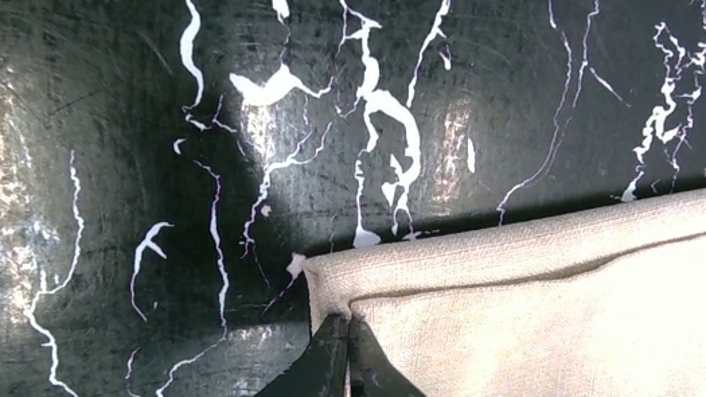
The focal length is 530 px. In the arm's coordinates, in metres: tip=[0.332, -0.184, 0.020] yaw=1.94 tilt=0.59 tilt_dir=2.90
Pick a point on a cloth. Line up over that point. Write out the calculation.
Cloth: at (639, 312)
Spot straight below the gripper: (339, 315)
Offset right in the picture ≈ 0.112 m
Offset up in the picture ≈ -0.012 m
Picture right, in the arm's axes = (cos(yaw), sin(yaw)) = (cos(1.94), sin(1.94)) = (-0.361, 0.933)
Picture up, in the arm's axes = (-sin(yaw), cos(yaw)) = (-0.933, -0.361)
Move = offset right × picture right + offset up × picture up = 0.112 × (-0.361, 0.933) + (-0.012) × (-0.933, -0.361) = (-0.029, 0.109) m
Target = tip + move = (0.332, -0.184) + (-0.029, 0.109) = (0.303, -0.075) m
Distance to move = √((-0.029)² + 0.109²) = 0.113 m
Lined up to begin with (within 0.02 m)? 0.113 ≥ 0.02, so no
